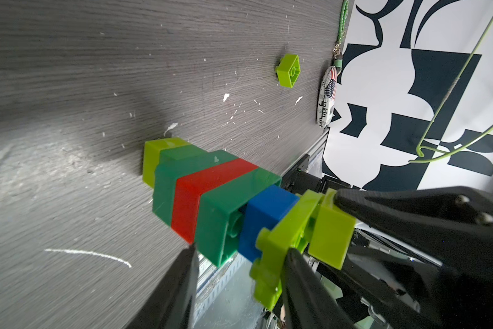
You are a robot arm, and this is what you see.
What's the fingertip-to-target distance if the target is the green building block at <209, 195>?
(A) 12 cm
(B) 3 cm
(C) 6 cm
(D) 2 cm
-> (B)
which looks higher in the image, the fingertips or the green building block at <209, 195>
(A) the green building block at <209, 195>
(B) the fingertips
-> (A)
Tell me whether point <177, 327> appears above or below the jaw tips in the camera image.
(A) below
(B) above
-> (A)
